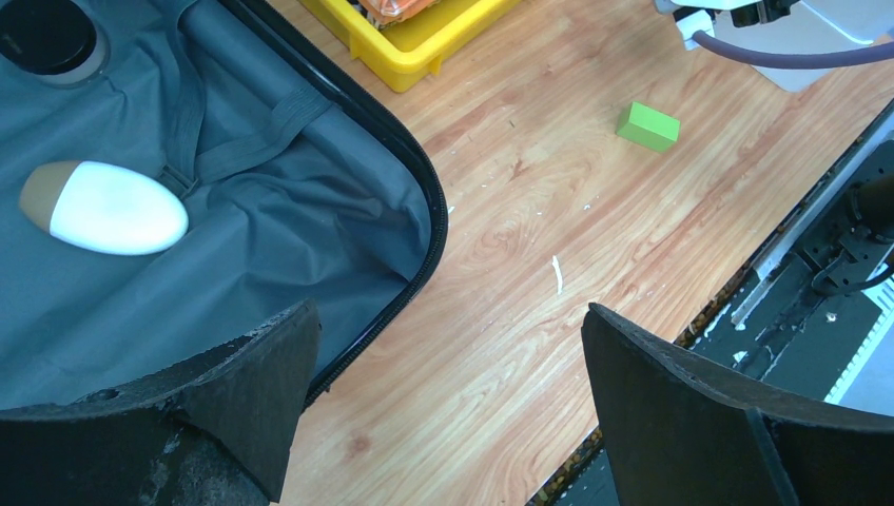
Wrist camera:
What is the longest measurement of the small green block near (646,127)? ~5.6 centimeters
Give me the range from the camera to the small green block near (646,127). ~41.9 centimeters
